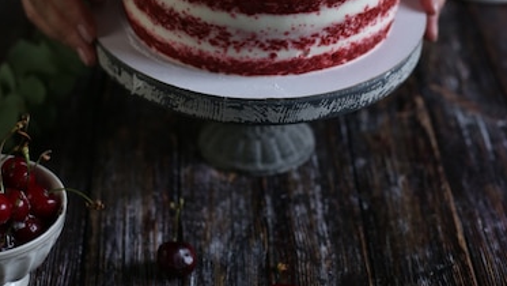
Q1. Say the depth of the cherry located at column 176, row 249. [cm] Roughly is fine.
A1. 99

Q2. Estimate how far from the lens the cake stand located at column 257, row 102 is. [cm] Roughly is fine.
A2. 96

Q3. depth of the spot at column 450, row 154
[cm] Roughly is fine.
A3. 111

Q4. nearer the camera? the spot at column 347, row 68 or the spot at column 458, row 22
A4. spot at column 347, row 68

Q5. What's the length of the vector from the cherry located at column 176, row 249 to the cake stand located at column 257, row 102, in cm? Roughly is fine.
A5. 11

Q6. Estimate, in the real 3D scene, the distance from the spot at column 347, row 68 to the spot at column 450, row 154. [cm] Roughly is fine.
A6. 16

Q7. Camera distance of the spot at column 321, row 259, in cm? Roughly is fine.
A7. 101

Q8. Between the spot at column 321, row 259 and the spot at column 458, row 22, what's the distance, in cm? Roughly is fine.
A8. 34

